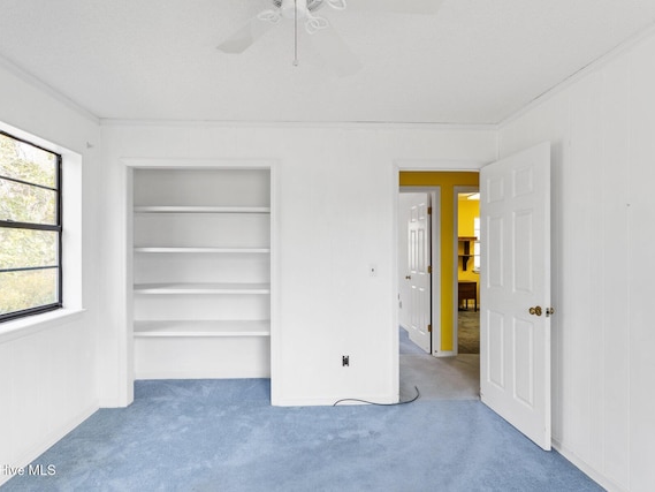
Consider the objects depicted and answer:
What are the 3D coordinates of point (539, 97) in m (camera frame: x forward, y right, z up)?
(2.76, 1.50, 1.05)

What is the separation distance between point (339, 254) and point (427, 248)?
6.59ft

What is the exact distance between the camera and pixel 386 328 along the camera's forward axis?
11.0 feet

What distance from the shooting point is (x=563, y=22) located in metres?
1.86

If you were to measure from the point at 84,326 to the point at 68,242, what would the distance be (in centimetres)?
68

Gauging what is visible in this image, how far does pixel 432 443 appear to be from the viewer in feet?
8.79

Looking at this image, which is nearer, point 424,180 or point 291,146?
point 291,146

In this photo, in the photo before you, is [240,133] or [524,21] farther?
[240,133]

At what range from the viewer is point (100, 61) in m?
2.19

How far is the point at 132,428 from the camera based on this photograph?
284cm

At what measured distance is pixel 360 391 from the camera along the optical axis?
10.9 feet

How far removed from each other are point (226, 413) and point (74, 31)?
272cm

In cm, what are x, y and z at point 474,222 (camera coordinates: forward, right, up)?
(842, 318, 50)

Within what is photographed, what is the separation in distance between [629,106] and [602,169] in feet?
1.14

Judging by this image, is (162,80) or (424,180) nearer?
(162,80)

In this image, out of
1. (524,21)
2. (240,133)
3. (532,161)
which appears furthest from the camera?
(240,133)

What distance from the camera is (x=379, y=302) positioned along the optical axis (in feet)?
11.0

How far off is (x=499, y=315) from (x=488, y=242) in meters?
0.59

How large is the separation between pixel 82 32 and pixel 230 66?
2.45ft

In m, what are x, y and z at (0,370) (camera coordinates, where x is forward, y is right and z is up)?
(2.15, -1.86, -0.71)

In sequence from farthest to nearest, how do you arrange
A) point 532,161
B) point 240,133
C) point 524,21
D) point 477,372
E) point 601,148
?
point 477,372, point 240,133, point 532,161, point 601,148, point 524,21

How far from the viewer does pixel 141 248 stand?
3.48 m

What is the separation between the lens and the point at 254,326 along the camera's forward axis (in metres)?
3.66
